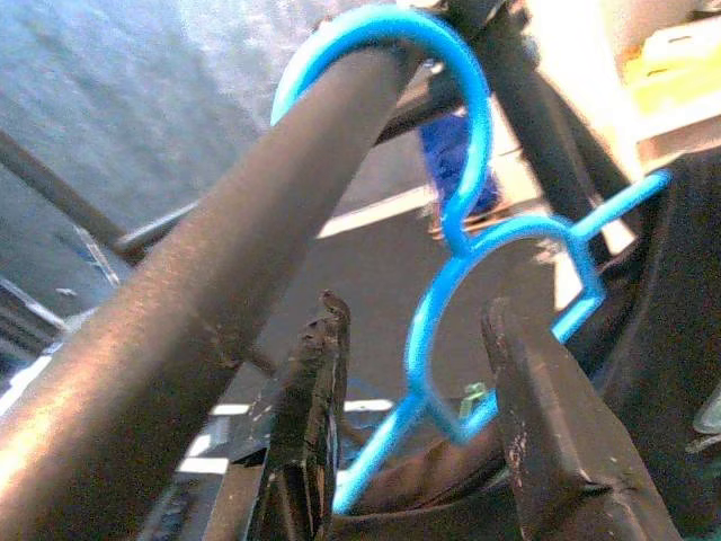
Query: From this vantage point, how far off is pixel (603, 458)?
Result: ~61 millimetres.
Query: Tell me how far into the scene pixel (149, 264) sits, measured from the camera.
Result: ~64 millimetres.
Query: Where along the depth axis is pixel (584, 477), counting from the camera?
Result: ~60 millimetres.
